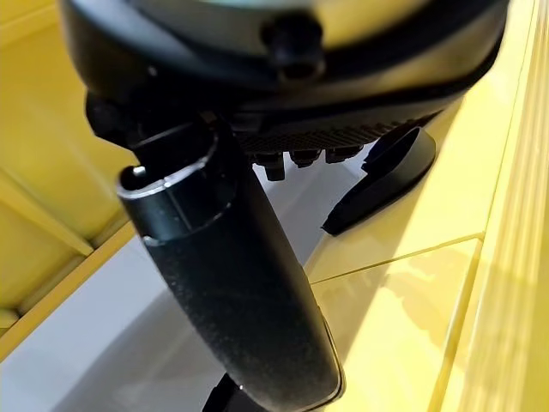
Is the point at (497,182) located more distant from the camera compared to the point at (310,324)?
yes
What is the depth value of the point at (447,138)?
409 millimetres
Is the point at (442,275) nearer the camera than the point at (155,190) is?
no
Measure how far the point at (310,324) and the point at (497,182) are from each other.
264 millimetres
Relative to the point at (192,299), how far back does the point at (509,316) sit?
112 millimetres
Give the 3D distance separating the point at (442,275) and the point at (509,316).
50 millimetres
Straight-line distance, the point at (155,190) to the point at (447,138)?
483 millimetres
